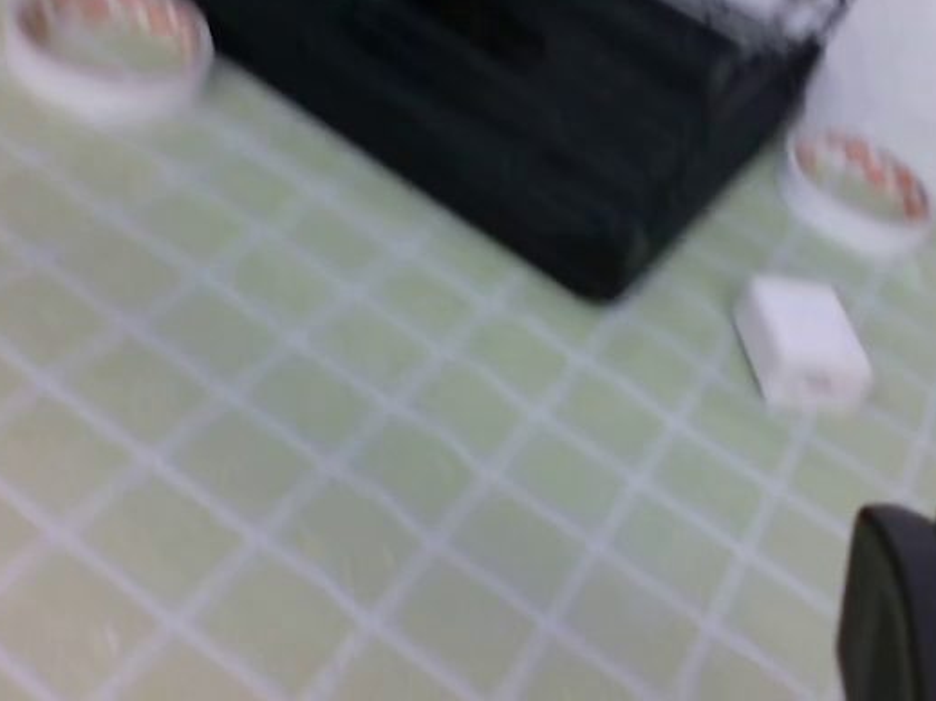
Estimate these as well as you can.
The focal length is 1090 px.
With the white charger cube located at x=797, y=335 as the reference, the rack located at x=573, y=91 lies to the left in the picture.
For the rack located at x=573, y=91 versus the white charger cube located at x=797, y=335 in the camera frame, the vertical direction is up.
